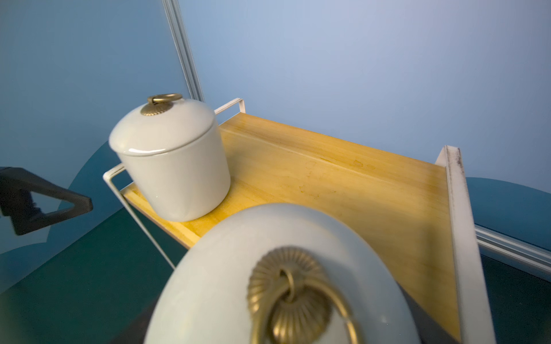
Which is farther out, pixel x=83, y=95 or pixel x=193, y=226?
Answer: Comparing pixel x=193, y=226 and pixel x=83, y=95, the more distant object is pixel x=83, y=95.
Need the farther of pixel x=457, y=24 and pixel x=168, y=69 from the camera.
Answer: Ranking pixel x=457, y=24 and pixel x=168, y=69 by depth, the farther comes out as pixel x=168, y=69.
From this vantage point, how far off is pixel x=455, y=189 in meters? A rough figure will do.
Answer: Along the camera's viewing axis, pixel x=455, y=189 is 0.17 m out.
